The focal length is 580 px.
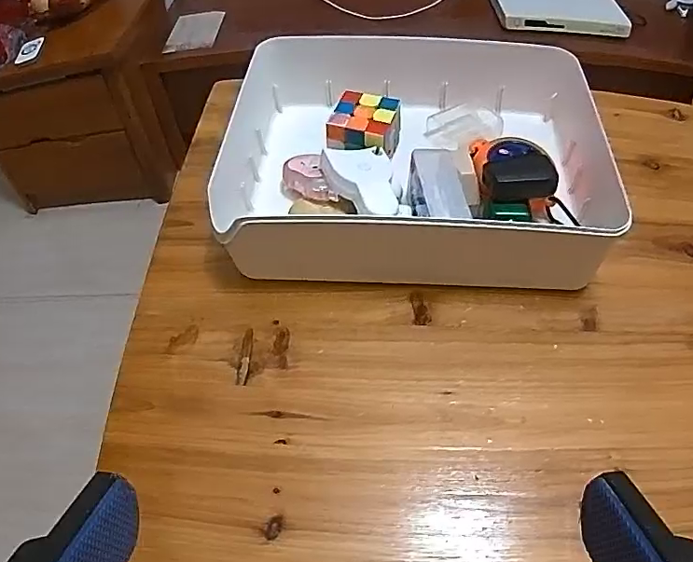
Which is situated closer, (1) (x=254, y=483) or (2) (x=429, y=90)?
(1) (x=254, y=483)

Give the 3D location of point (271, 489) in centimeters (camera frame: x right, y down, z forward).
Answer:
(-5.1, 14.0, 36.5)

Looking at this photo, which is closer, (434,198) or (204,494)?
(204,494)

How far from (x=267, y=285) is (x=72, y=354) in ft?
3.069

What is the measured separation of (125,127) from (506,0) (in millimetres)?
930

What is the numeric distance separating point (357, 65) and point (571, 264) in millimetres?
289

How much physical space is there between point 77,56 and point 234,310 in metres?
0.928

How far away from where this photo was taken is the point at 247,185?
500 millimetres

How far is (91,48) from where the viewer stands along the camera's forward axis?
3.514 ft

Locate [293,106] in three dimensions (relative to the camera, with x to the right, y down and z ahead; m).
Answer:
(-0.056, -0.184, 0.583)

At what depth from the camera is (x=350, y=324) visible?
43.5 cm

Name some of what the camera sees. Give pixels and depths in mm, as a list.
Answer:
- wooden table [493,443]: 375 mm
- white bin [419,256]: 414 mm
- colourful puzzle cube [363,121]: 488 mm
- orange tape measure [517,172]: 434 mm

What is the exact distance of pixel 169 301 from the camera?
18.00 inches

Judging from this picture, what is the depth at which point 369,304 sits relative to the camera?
446mm

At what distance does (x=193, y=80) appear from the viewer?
1276 mm

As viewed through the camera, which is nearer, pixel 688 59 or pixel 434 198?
pixel 434 198

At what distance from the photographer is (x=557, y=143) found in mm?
537

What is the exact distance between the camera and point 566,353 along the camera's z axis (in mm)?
411
